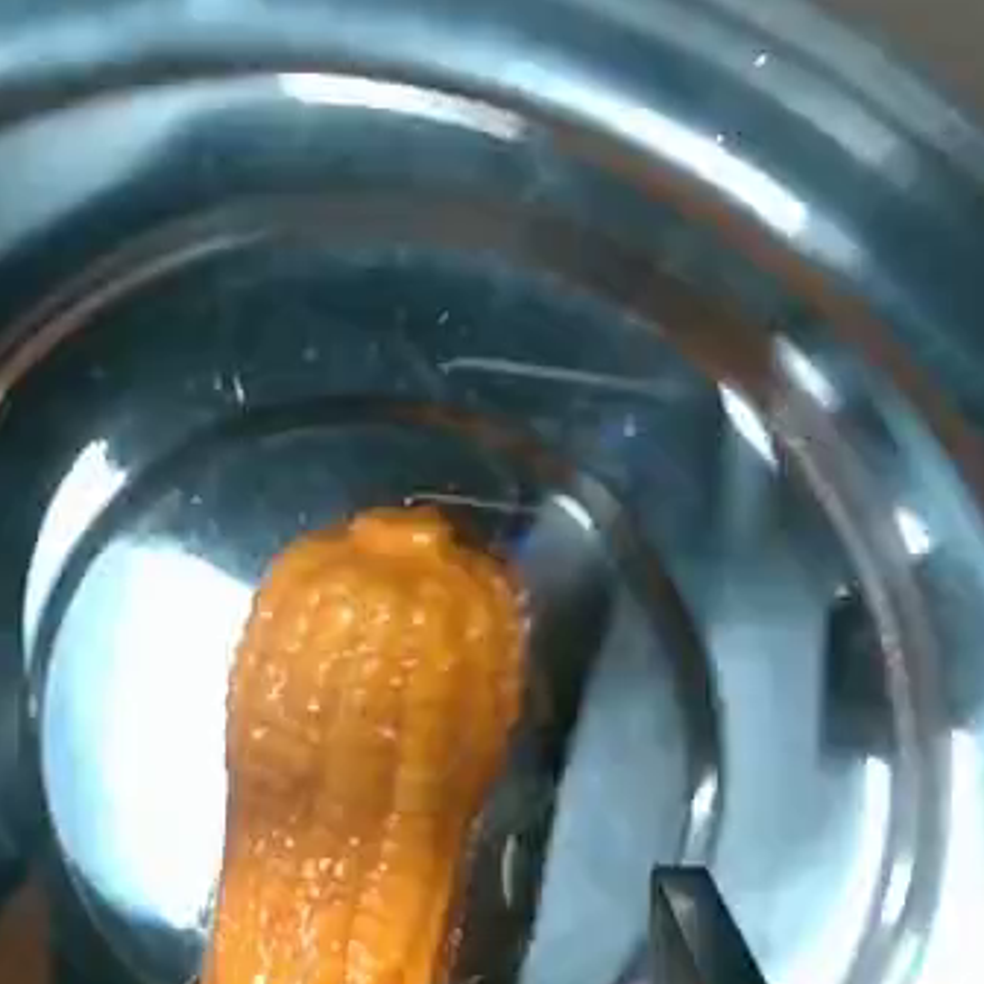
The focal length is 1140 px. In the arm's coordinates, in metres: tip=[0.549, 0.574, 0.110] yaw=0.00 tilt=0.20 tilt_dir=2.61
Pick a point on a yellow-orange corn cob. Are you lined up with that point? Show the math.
Yellow-orange corn cob: at (376, 675)
Spot straight below the gripper: (382, 842)
Offset right in the image ≈ 0.000 m
Offset up in the image ≈ 0.027 m
Image right, in the arm's axes = (cos(yaw), sin(yaw)) = (cos(0.00), sin(0.00)) = (1.000, 0.000)
Image up, in the arm's axes = (-sin(yaw), cos(yaw)) = (0.000, 1.000)
Move = offset right × image right + offset up × image up = 0.000 × (1.000, 0.000) + 0.027 × (0.000, 1.000) = (0.000, 0.027) m
New position = tip + move = (0.549, 0.574) + (0.000, 0.027) = (0.549, 0.601) m
Distance to move = √(0.000² + 0.027²) = 0.027 m
Lined up (within 0.02 m)? 0.027 ≥ 0.02, so no
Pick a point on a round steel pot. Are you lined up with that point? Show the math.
Round steel pot: at (130, 218)
Spot straight below the gripper: (382, 842)
Offset right in the image ≈ -0.047 m
Offset up in the image ≈ 0.102 m
Image right, in the arm's axes = (cos(yaw), sin(yaw)) = (cos(0.00), sin(0.00)) = (1.000, 0.000)
Image up, in the arm's axes = (-sin(yaw), cos(yaw)) = (0.000, 1.000)
Move = offset right × image right + offset up × image up = -0.047 × (1.000, 0.000) + 0.102 × (0.000, 1.000) = (-0.047, 0.102) m
New position = tip + move = (0.549, 0.574) + (-0.047, 0.102) = (0.502, 0.676) m
Distance to move = √((-0.047)² + 0.102²) = 0.112 m
Lined up (within 0.02 m)? 0.112 ≥ 0.02, so no
